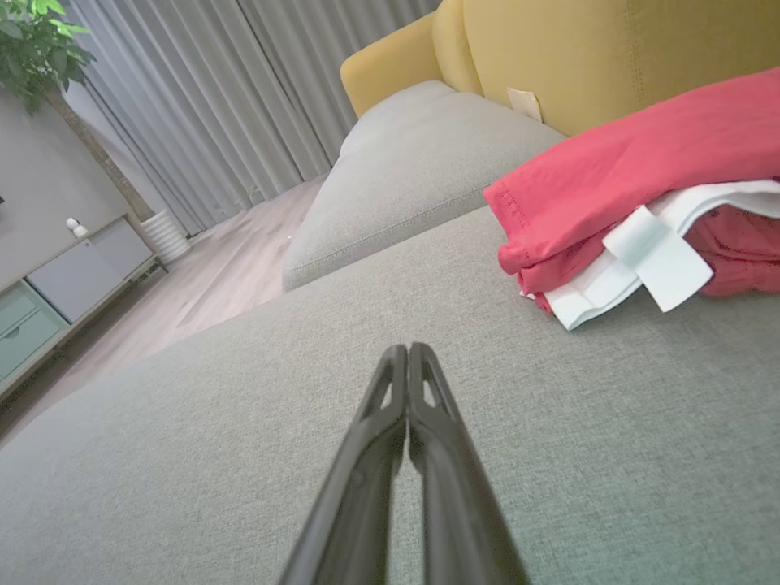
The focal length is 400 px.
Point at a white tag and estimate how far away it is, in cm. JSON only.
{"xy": [643, 242], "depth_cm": 19.1}
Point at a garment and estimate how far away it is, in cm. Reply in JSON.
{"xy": [755, 127], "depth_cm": 19.5}
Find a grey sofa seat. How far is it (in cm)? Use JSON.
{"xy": [390, 169], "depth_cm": 79.0}
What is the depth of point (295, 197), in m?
3.29
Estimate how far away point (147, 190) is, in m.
3.57
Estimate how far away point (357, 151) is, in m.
1.23
